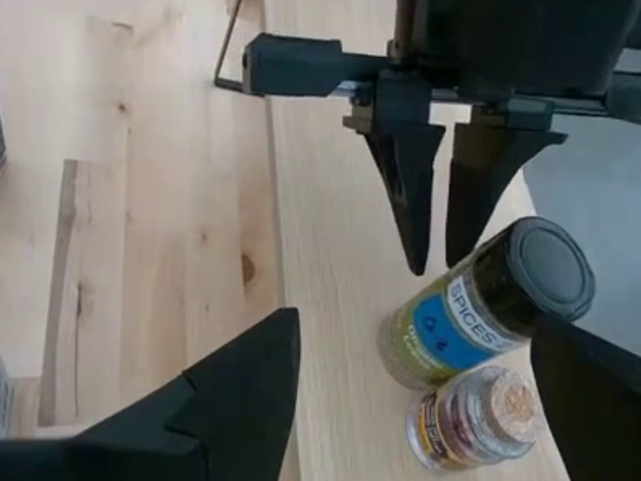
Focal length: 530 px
Is the dark-lidded spice jar located at column 520, row 281 more than 1.9 cm in width?
Options: No | Yes
Answer: Yes
